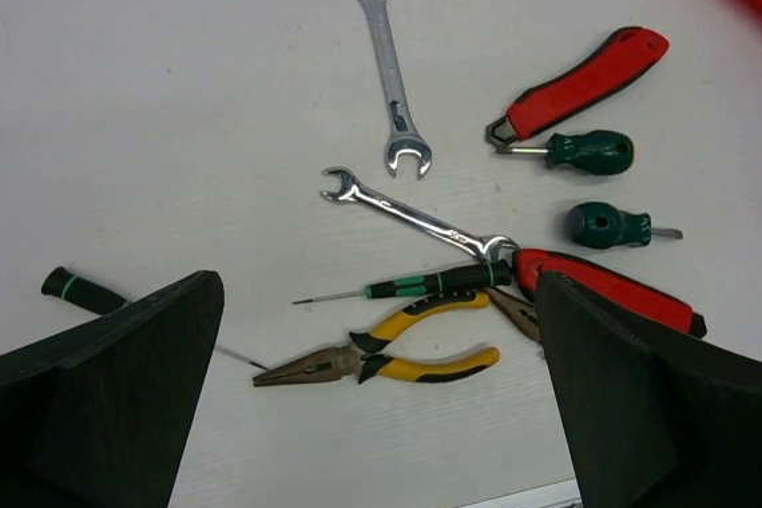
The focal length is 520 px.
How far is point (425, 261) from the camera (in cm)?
36.2
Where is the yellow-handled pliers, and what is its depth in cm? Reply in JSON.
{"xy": [360, 357], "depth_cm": 33.6}
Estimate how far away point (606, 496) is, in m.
0.100
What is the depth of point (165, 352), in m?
0.114
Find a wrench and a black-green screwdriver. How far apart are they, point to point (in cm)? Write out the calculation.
Wrench: pixel (488, 249), depth: about 36.6 cm
Black-green screwdriver: pixel (600, 153), depth: about 36.2 cm
Gap in the image plane: about 10.2 cm
Depth gap = 36.6 - 36.2 = 0.4 cm
Total distance = sqrt(gap in the image plane^2 + depth gap^2) = sqrt(10.2^2 + 0.4^2) = 10.2 cm
